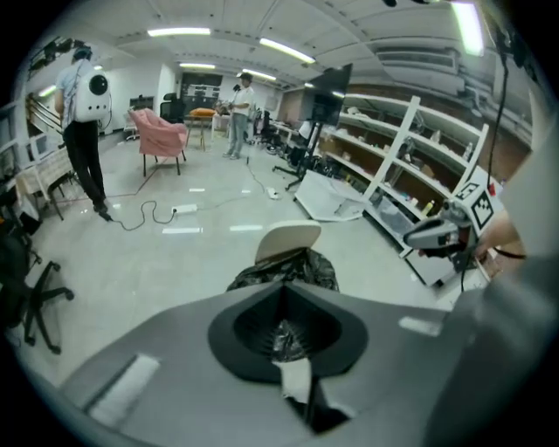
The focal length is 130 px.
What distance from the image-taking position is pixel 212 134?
10.326ft

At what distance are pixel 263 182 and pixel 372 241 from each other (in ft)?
5.721

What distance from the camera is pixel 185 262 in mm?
719

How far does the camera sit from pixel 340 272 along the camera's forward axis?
1.032 meters

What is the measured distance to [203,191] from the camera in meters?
1.352

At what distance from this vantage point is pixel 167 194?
3.732ft

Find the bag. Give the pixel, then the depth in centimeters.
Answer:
(263,272), 38.0 centimeters

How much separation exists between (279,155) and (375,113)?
261.8 cm

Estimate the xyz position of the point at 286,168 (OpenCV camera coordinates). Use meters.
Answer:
(0.135, -1.093, 2.789)

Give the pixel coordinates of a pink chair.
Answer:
(162, 140)

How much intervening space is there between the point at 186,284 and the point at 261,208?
3.229 ft

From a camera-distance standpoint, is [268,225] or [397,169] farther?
[397,169]

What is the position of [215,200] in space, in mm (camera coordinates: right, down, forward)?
(-681, -190, 1284)

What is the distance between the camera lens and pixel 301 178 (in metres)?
2.130

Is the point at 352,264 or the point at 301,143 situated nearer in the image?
the point at 352,264

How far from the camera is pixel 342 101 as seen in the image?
1.037 meters

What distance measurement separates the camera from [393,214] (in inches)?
60.54

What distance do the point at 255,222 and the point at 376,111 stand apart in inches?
130.59

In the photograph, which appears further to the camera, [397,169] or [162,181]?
[397,169]
